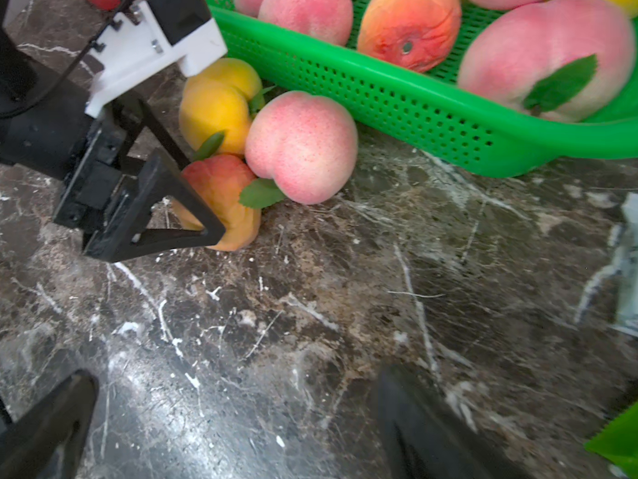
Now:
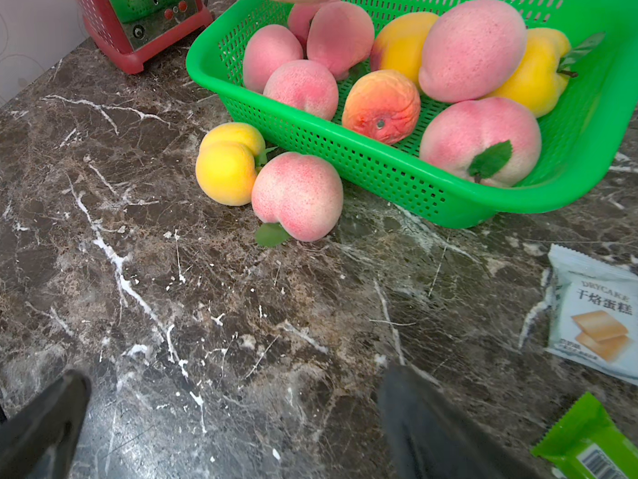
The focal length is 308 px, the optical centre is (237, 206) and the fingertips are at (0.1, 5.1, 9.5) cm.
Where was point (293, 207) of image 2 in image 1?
[289, 163]
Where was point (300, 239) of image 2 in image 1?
[298, 201]
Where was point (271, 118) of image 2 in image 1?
[267, 50]
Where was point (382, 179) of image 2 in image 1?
[408, 121]
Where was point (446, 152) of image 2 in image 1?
[497, 78]
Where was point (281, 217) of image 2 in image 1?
[274, 173]
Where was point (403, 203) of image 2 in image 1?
[434, 149]
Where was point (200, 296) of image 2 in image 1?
[193, 268]
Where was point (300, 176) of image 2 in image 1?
[301, 124]
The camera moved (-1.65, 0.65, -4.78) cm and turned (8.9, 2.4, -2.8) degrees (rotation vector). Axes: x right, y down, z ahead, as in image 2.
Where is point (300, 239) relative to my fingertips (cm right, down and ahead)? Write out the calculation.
Match in image 1: (298, 201)
Lens distortion: small, but non-square pixels can throw off triangulation
Depth by eye: about 27.0 cm
Right of the camera: about 5.6 cm
Down from the camera: about 2.6 cm
From the fingertips = (right, down, depth) - fingertips = (5.6, 2.6, 27.0) - (0.1, 5.1, 9.5) = (5.5, -2.5, 17.5) cm
Between the fingers? no
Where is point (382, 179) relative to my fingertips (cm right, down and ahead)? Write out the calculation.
Match in image 1: (408, 121)
Lens distortion: small
Corrected for the turn = (408, 121) rotated by (-8.9, -2.4, 2.8) degrees = (390, 180)
Shift in x = 390 - 382 = 8 px, too small to triangulate
Depth by eye: about 27.9 cm
Right of the camera: about 13.2 cm
Down from the camera: about -2.3 cm
From the fingertips = (right, down, depth) - fingertips = (13.2, -2.3, 27.9) - (0.1, 5.1, 9.5) = (13.1, -7.4, 18.4) cm
Between the fingers? no
